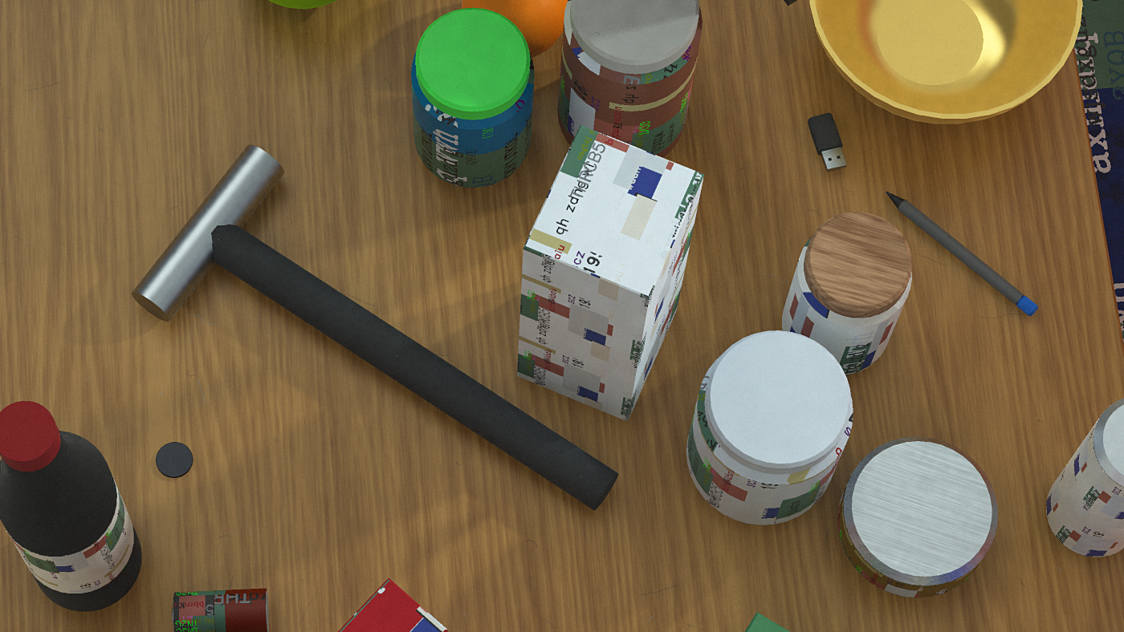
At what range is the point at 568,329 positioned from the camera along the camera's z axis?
1.459m

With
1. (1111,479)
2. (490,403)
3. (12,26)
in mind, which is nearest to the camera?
(1111,479)

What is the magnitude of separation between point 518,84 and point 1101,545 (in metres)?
0.407

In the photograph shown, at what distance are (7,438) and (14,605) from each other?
0.769 ft

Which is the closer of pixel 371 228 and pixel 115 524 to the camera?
pixel 115 524

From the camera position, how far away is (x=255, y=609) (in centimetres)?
148.8

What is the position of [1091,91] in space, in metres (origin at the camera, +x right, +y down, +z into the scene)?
(0.444, -0.188, 2.313)

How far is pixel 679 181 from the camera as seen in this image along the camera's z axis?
1393mm

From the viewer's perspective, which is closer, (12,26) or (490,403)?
(490,403)

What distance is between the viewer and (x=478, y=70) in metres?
1.511

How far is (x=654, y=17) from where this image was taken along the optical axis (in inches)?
58.50

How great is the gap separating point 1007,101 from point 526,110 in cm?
28.4

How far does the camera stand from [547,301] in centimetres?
143.4

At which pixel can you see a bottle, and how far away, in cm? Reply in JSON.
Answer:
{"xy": [64, 512], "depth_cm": 136.4}

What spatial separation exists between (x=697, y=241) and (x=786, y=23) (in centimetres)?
15.1

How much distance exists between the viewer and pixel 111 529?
1.416 metres

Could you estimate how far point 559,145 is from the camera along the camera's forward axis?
161.5 cm

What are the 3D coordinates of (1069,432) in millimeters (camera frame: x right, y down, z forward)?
(288, 66, 1564)
